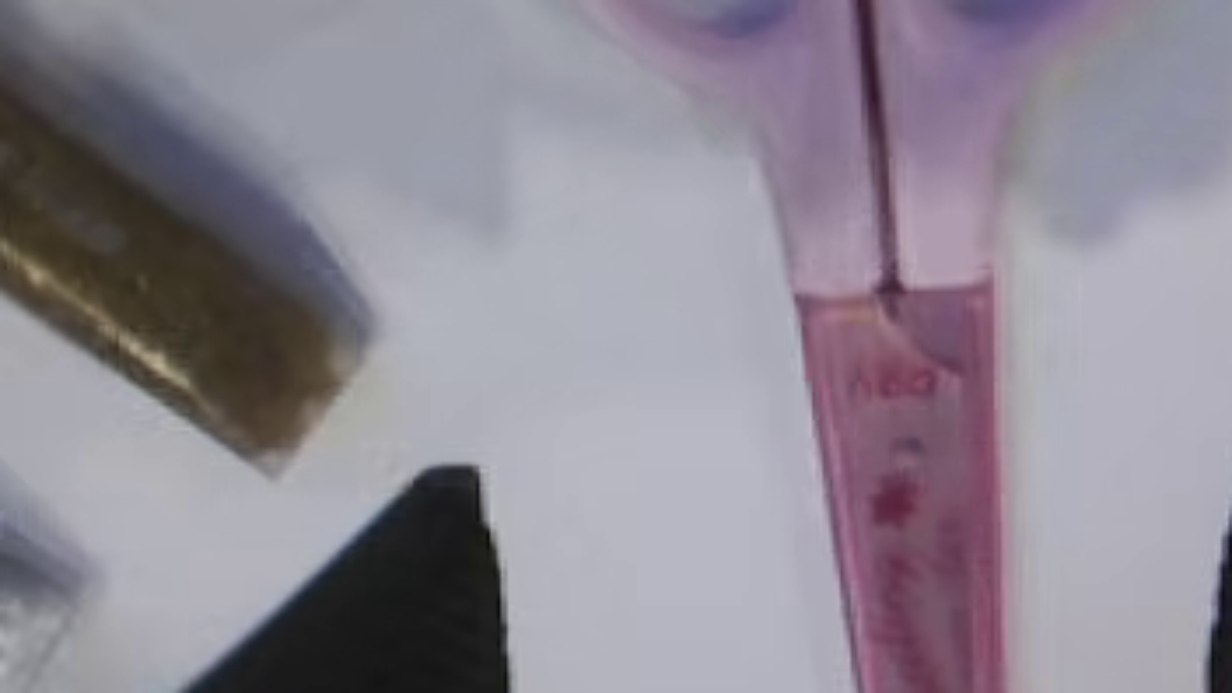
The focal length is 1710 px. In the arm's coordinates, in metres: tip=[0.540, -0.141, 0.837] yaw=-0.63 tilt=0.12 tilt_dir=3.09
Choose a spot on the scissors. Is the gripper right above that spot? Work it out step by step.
Scissors: at (880, 82)
Spot straight below the gripper: (884, 238)
Gap right in the image ≈ -0.001 m
Gap up in the image ≈ 0.013 m
Image right, in the arm's axes = (cos(yaw), sin(yaw)) = (cos(-0.63), sin(-0.63)) = (0.808, -0.589)
Image up, in the arm's axes = (-sin(yaw), cos(yaw)) = (0.589, 0.808)
Move = gap right × image right + gap up × image up = -0.001 × (0.808, -0.589) + 0.013 × (0.589, 0.808) = (0.007, 0.011) m
New position = tip + move = (0.540, -0.141) + (0.007, 0.011) = (0.547, -0.130) m
Length of the move = √(0.007² + 0.011²) = 0.013 m
Lined up (within 0.02 m)? 0.013 < 0.02, so yes
